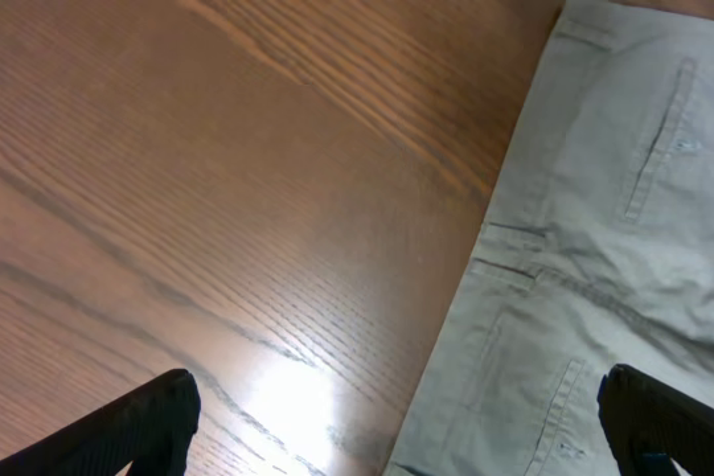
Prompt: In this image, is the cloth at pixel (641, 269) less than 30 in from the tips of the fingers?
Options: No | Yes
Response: Yes

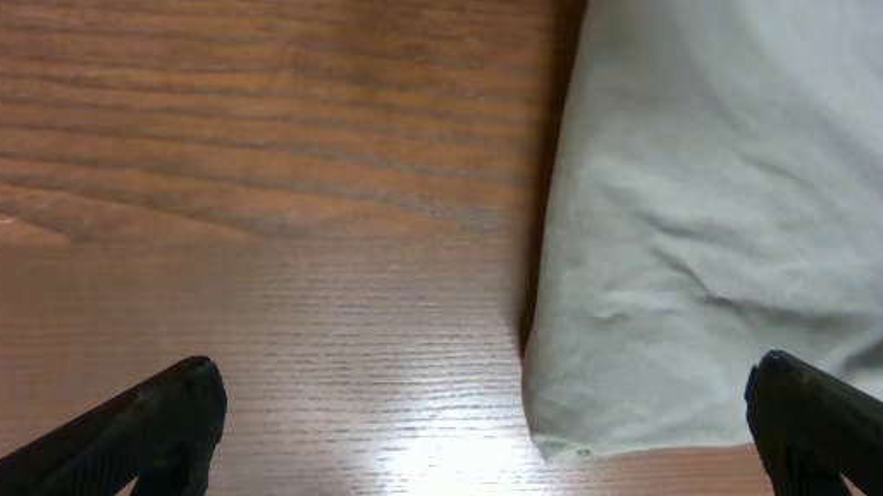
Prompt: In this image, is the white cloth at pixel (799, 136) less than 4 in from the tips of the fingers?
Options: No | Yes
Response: No

